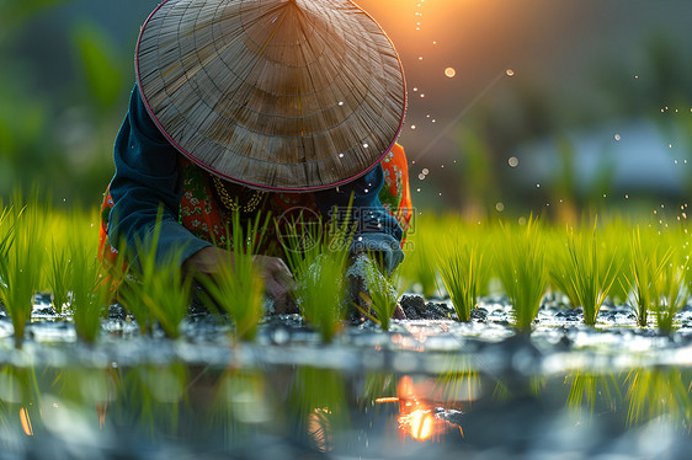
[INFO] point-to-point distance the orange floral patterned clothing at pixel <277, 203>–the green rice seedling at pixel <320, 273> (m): 0.3
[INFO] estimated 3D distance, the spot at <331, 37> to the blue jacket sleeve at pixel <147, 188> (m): 0.4
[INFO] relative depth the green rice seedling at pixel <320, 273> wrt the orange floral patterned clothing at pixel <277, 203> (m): -0.3
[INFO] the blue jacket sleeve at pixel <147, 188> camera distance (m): 1.6
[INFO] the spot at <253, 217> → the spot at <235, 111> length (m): 0.3
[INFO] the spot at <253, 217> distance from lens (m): 1.8
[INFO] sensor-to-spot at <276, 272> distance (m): 1.6
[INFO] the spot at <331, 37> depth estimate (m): 1.6
